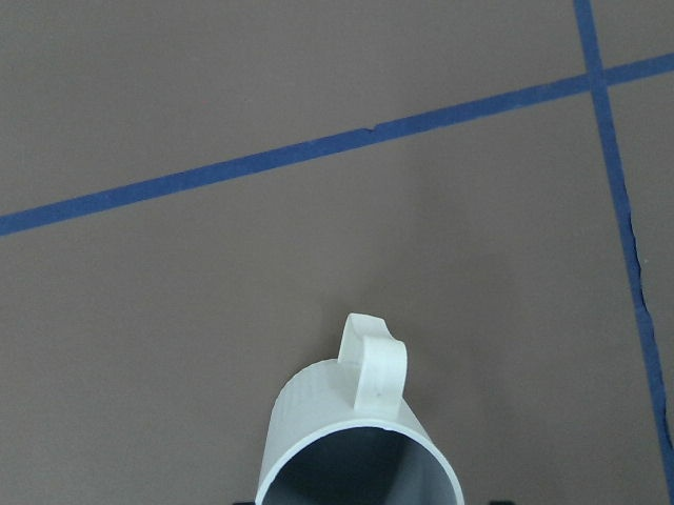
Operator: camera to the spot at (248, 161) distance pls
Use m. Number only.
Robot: 0.265
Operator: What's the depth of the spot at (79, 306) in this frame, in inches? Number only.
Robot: 10.4
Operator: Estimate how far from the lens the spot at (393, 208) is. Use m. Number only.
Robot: 0.273
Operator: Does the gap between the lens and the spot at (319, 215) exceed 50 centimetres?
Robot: nope
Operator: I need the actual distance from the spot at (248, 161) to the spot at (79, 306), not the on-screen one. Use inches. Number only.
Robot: 4.7
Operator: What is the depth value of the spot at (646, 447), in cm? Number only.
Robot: 29.6
